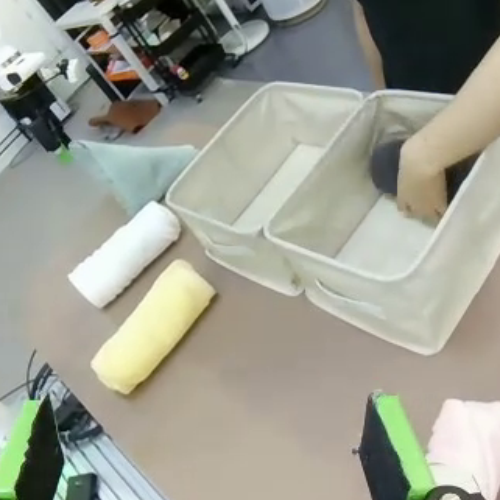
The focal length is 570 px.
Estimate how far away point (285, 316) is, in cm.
77.5
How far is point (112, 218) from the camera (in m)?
1.188
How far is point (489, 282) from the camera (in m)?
0.627
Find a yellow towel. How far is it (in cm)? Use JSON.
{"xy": [178, 296], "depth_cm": 82.8}
